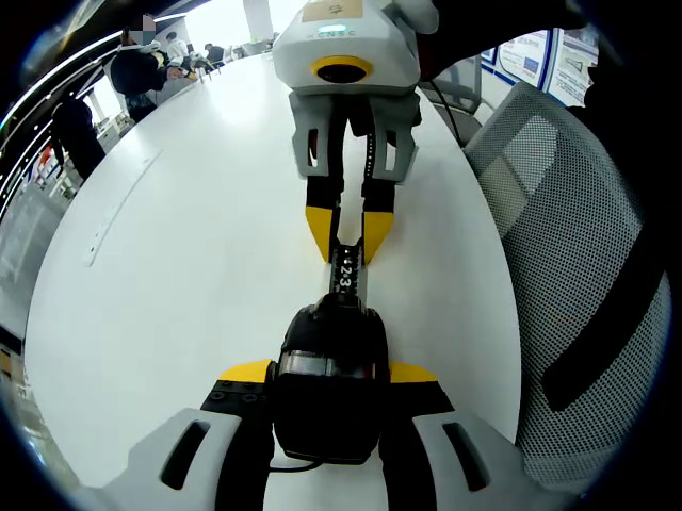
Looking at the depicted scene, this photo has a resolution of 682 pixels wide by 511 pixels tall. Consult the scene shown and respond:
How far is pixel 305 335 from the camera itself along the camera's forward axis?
7.7 cm

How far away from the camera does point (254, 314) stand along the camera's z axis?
0.570 ft

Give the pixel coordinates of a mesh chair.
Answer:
[575,245]

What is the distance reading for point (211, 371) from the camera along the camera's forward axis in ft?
0.489

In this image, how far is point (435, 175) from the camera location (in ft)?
0.803

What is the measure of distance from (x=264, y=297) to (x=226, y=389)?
0.110 meters

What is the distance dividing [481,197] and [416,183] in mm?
86

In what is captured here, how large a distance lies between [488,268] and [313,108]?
0.205 metres

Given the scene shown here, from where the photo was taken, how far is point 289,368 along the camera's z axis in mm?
69

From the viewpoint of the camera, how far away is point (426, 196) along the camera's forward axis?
22.7cm

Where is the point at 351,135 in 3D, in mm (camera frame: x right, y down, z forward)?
(22, -181, 294)

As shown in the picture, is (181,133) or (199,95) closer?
(181,133)

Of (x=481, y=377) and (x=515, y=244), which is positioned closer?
(x=481, y=377)

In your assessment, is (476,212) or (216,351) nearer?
(216,351)

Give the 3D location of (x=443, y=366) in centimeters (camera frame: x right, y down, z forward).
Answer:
(8.4, 8.3, 14.6)

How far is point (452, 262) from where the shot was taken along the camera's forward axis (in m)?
0.188

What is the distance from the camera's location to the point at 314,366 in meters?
0.069

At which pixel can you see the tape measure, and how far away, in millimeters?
(325, 427), 66 millimeters

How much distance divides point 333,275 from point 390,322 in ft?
0.193
